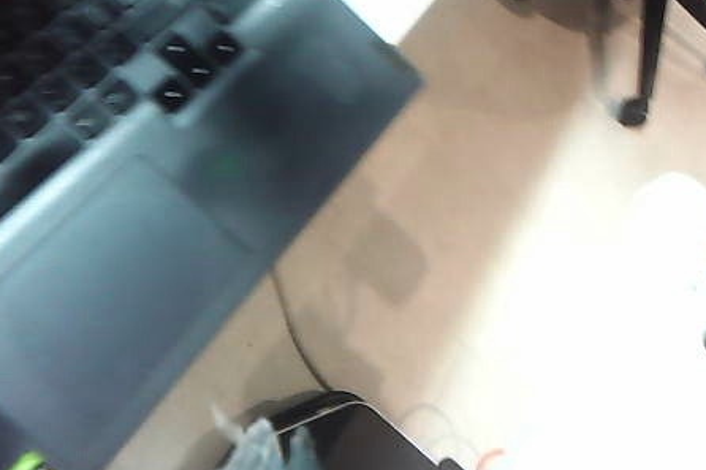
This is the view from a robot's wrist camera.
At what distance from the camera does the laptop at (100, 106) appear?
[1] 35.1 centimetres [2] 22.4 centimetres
1
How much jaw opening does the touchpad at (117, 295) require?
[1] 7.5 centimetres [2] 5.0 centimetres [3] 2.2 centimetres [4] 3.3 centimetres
1
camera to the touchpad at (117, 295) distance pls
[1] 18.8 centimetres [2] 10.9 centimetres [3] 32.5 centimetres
3
